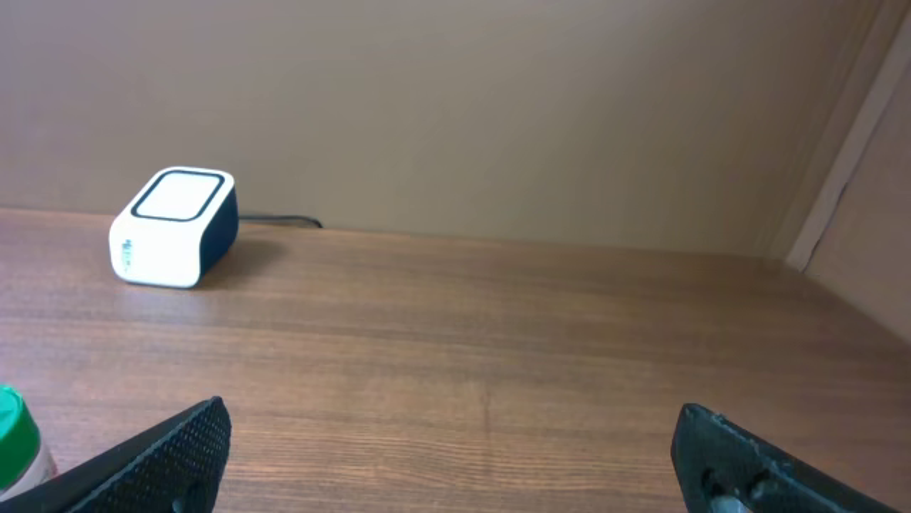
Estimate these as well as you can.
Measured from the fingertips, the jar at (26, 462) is 9.0 inches away.
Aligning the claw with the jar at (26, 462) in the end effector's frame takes 7.5 inches to the left and 3.9 inches down.
